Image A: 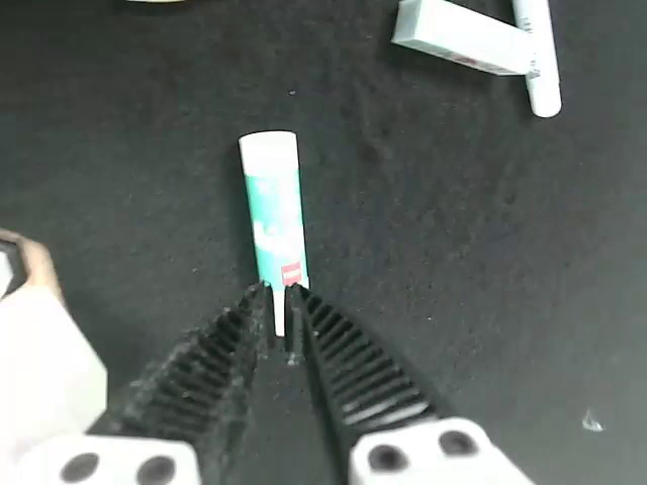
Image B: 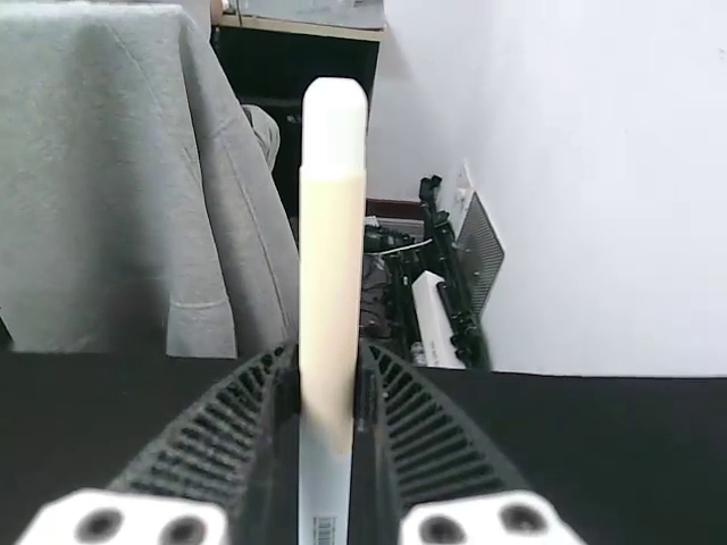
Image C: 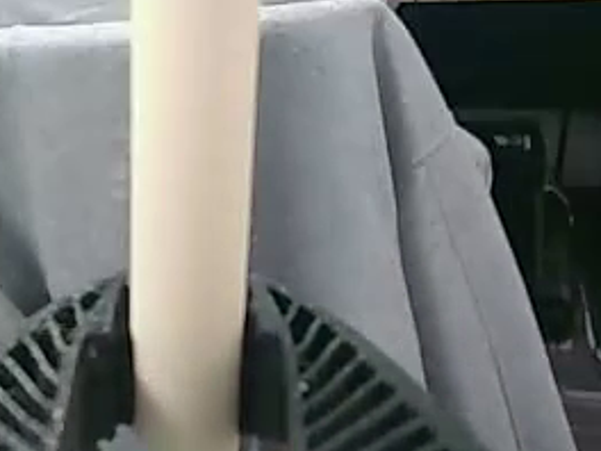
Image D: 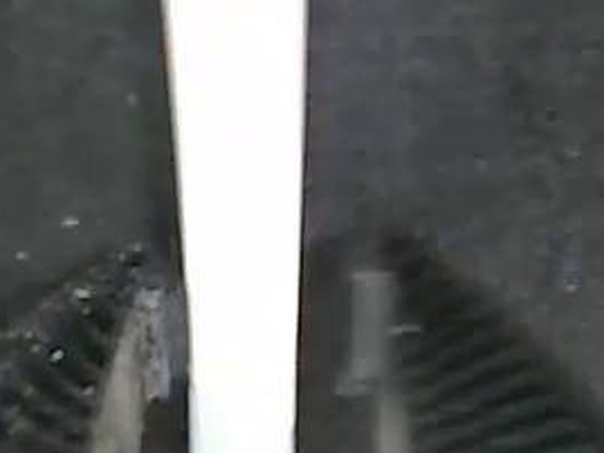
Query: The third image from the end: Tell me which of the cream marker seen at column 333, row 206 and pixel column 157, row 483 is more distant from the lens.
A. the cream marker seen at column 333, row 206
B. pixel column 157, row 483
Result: A
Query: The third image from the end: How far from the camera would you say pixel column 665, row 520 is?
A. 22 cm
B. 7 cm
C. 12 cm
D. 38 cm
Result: D
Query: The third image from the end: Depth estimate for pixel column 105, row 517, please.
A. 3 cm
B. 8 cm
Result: B
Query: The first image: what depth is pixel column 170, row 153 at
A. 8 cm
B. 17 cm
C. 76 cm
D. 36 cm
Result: B
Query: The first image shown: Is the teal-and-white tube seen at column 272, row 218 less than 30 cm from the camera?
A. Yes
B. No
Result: A
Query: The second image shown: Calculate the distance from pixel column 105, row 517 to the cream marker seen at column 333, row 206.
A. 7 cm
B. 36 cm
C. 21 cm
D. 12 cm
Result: A
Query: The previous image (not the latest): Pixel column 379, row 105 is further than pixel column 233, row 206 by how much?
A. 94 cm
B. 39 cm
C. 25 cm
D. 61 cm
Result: D
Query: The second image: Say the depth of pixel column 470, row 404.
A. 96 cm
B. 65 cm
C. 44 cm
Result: C
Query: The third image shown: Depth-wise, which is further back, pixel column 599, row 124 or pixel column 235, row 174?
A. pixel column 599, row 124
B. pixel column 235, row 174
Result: A
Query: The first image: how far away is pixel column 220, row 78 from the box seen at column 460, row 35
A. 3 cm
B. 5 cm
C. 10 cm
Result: C
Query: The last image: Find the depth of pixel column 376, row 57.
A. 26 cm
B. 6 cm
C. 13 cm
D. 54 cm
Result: C
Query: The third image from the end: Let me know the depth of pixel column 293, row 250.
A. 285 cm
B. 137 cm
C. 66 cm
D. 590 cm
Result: C
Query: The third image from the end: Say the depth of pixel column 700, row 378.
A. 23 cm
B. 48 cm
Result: B
